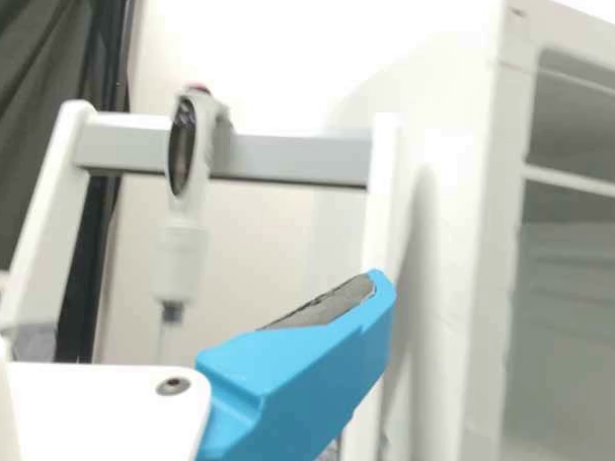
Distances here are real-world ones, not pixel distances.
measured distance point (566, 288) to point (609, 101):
252 mm
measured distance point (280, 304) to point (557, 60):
821 mm
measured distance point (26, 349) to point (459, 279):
321 mm
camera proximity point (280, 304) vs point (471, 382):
point (471, 382)
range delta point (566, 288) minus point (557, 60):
219 mm
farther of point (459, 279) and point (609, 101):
point (609, 101)
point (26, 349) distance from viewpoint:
337 mm
